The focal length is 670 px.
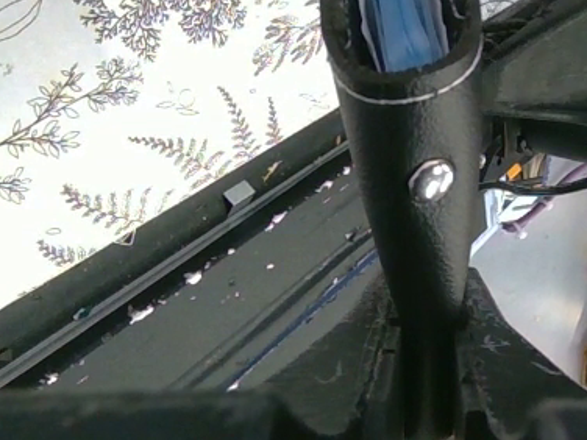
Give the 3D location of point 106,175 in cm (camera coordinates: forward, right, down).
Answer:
(25.7, -6.4, -1.6)

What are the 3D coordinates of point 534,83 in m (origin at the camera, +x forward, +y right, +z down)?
(0.159, 0.060, -0.034)

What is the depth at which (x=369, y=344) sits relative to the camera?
102mm

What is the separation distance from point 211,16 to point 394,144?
20.1 centimetres

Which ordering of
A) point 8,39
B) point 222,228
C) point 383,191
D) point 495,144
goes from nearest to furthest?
point 383,191, point 8,39, point 222,228, point 495,144

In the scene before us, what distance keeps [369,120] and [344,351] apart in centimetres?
3.5

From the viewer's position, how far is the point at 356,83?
0.081 metres

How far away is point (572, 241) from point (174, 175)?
0.481 meters

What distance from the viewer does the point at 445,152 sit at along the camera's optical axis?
0.285 ft

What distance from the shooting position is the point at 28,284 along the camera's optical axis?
9.75 inches

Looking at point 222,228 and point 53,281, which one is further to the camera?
point 222,228

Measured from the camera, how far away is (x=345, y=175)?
0.351m

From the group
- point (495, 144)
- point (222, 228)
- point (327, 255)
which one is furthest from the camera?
point (495, 144)

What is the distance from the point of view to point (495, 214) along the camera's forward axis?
487mm

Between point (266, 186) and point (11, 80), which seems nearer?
point (11, 80)

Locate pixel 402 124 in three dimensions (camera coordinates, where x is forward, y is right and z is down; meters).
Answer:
(0.083, 0.014, -0.012)

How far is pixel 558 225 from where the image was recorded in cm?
59.2

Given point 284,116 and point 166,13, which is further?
point 284,116

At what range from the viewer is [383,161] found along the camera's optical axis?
0.290 feet

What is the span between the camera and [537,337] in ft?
0.309

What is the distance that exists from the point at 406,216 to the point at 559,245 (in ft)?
1.844

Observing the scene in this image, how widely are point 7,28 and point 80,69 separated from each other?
26 mm

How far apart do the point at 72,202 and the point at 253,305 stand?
10.6 centimetres
